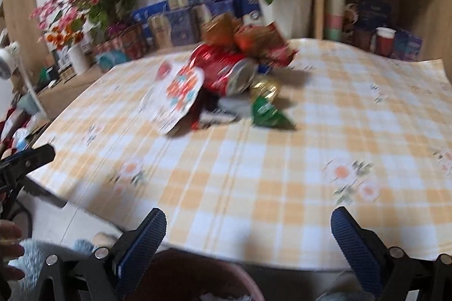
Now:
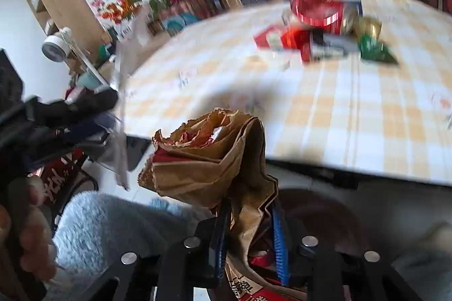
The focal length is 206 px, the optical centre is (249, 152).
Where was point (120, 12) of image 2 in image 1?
[63, 38]
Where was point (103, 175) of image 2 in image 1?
[36, 207]
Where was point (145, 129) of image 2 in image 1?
[56, 185]
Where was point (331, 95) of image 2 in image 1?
[207, 170]
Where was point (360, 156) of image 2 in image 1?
[221, 242]
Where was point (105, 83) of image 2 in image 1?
[42, 110]
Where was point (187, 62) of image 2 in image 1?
[100, 114]
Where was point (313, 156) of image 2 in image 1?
[177, 240]
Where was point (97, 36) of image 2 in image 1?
[42, 57]
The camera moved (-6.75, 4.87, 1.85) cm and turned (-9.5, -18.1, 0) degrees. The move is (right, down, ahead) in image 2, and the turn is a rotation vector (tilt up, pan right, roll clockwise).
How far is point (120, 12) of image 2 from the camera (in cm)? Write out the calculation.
In image 1: (63, 38)
Lens distortion: too large to triangulate
Estimated depth ~ 84.1 cm
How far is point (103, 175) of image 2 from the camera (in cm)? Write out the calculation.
In image 1: (36, 207)
Lens distortion: too large to triangulate
Estimated depth ~ 118.6 cm
